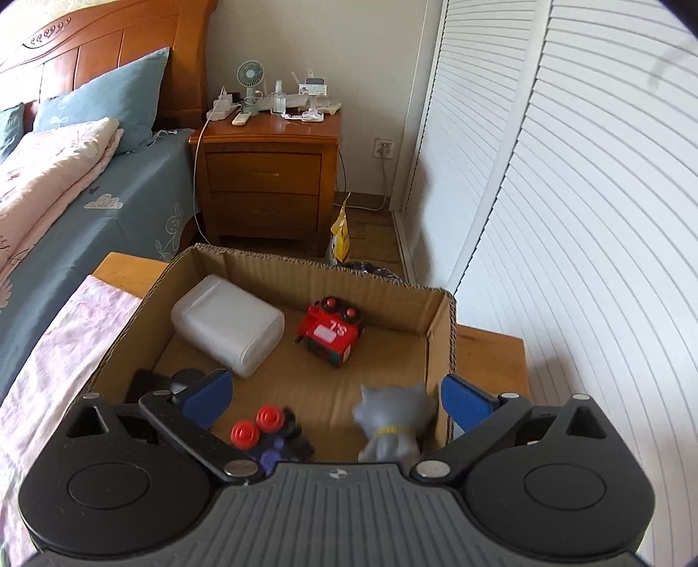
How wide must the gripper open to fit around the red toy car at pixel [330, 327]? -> 51 millimeters
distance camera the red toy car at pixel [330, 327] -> 279 millimeters
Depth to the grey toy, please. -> 206 millimeters
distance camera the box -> 307 millimeters
